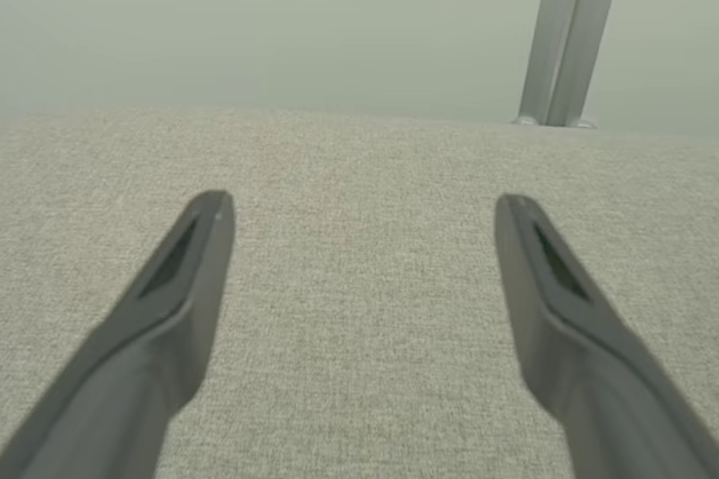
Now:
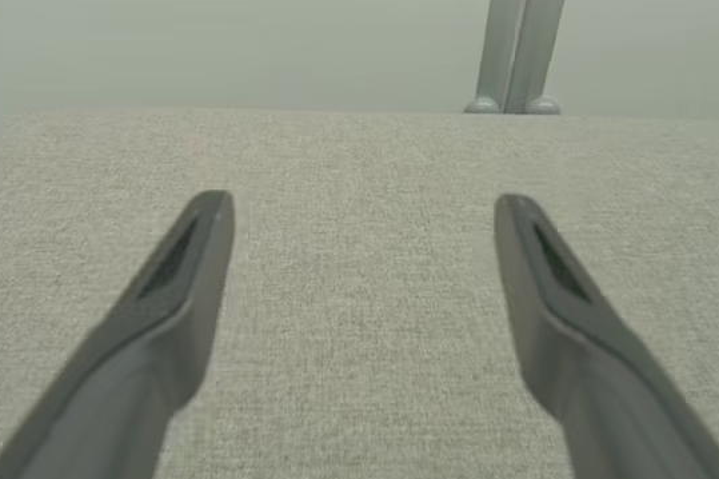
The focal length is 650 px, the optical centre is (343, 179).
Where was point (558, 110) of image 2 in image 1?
[593, 127]
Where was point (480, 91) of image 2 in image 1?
[522, 112]
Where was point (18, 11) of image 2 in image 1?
[114, 24]
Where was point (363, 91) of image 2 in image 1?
[415, 107]
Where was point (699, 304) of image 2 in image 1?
[698, 274]
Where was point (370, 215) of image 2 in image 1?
[428, 195]
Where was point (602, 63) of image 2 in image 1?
[638, 89]
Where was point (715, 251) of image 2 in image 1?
[717, 236]
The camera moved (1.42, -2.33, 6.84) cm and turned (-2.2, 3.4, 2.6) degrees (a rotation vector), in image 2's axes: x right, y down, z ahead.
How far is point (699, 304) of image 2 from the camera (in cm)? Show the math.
Match in image 1: (698, 274)
Lens distortion: small
Corrected for the turn = (698, 274) rotated by (2.2, -3.4, -2.6) degrees = (651, 231)
Disparity in y = 231 - 304 = -73 px
Pixels from centre = 231 - 179 = 52 px
Depth = (focal length × move down - pixels from centre × move ahead) / disparity = (650 × (-2.33) - 52 × 6.84) / (-73) = (-1514.5 - 355.68) / (-73) = -1870.18 / (-73) = 25.6 cm
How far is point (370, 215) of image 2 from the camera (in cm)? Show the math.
Match in image 1: (428, 195)
Lens distortion: small
Corrected for the turn = (428, 195) rotated by (2.2, -3.4, -2.6) degrees = (389, 167)
Disparity in y = 167 - 215 = -48 px
Pixels from centre = 167 - 179 = -12 px
Depth = (focal length × move down - pixels from centre × move ahead) / disparity = (650 × (-2.33) - (-12) × 6.84) / (-48) = (-1514.5 - (-82.08)) / (-48) = -1432.42 / (-48) = 29.8 cm
